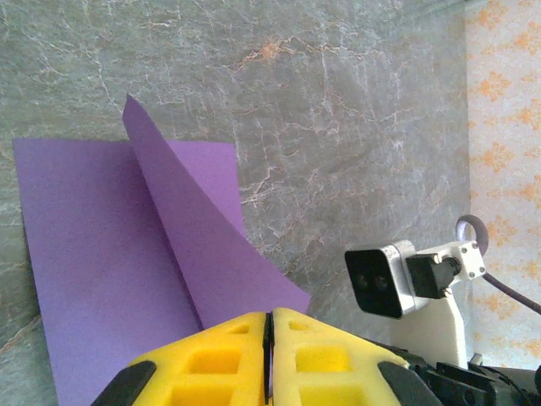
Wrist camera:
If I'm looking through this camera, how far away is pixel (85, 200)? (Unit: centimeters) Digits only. 12
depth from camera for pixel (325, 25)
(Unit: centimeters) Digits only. 25
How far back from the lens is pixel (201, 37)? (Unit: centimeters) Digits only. 16
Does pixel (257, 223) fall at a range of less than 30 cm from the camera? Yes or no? yes
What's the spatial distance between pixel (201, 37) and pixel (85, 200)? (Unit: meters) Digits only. 0.10
